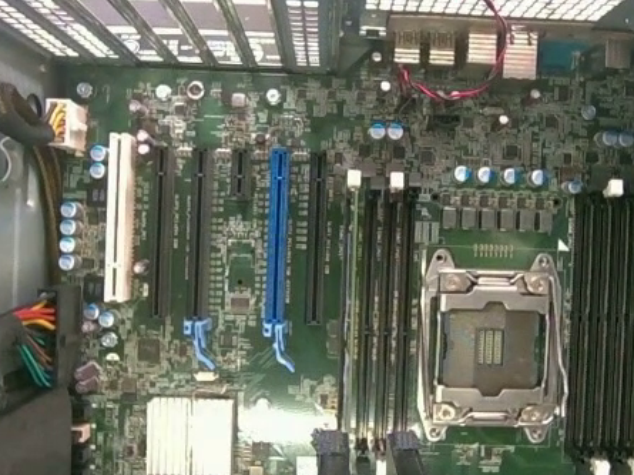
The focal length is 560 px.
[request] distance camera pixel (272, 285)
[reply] 294 mm
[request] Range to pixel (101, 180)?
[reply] 301 mm
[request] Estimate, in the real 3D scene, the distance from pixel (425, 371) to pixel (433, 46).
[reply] 171 mm
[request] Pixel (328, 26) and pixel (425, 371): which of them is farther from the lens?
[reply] pixel (425, 371)
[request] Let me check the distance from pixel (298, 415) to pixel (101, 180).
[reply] 163 mm
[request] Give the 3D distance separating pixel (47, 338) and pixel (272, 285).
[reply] 114 mm
